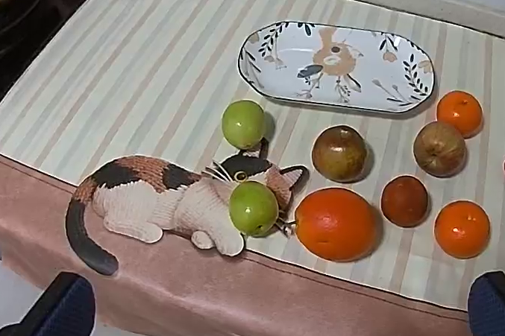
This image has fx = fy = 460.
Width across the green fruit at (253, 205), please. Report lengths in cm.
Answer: 5.3 centimetres
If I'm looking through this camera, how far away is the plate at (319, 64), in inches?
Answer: 26.0 inches
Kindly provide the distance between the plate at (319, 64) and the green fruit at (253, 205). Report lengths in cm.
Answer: 26.6 centimetres
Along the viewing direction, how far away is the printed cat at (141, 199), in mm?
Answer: 543 millimetres
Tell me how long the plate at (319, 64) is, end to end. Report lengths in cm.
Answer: 28.2 centimetres
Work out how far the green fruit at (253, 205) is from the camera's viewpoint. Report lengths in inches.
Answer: 19.2 inches
